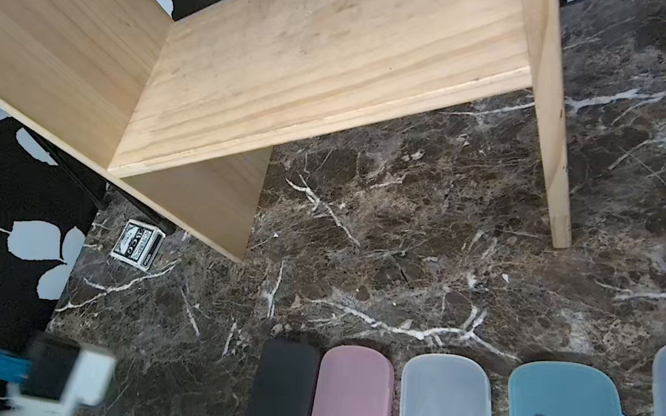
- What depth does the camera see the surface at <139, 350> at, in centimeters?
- 56.5 centimeters.
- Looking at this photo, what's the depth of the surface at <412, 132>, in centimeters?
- 52.2 centimeters.
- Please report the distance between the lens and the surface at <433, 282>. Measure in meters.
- 0.418 meters.
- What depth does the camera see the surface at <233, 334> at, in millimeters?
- 503 millimeters.
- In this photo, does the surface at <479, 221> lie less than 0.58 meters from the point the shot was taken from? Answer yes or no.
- Yes.
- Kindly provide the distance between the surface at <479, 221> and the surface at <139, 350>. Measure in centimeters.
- 47.8 centimeters.
